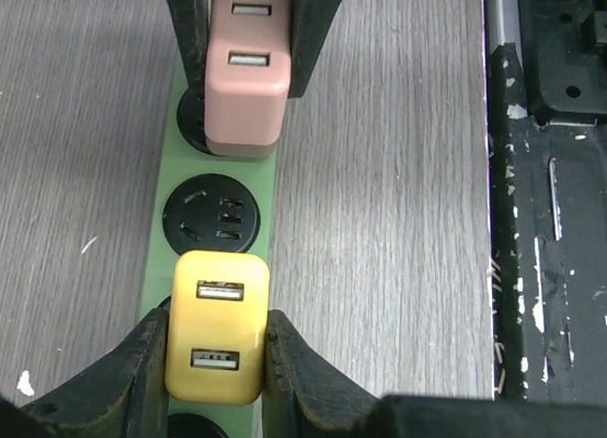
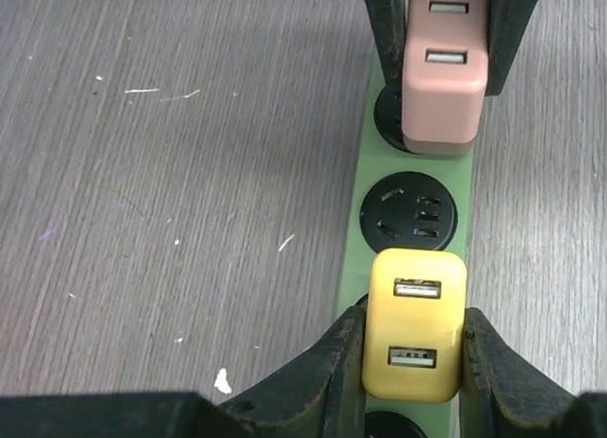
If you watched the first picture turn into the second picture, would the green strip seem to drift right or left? right
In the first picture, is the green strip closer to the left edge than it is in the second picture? yes
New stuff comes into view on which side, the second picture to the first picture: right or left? right
